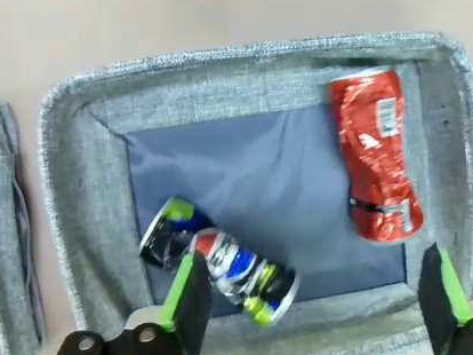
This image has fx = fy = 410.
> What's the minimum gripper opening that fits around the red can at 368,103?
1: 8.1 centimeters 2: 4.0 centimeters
2
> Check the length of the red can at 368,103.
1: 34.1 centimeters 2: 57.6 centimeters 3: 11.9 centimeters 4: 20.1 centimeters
3
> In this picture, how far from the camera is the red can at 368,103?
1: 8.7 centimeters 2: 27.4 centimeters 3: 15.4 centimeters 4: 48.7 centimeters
2
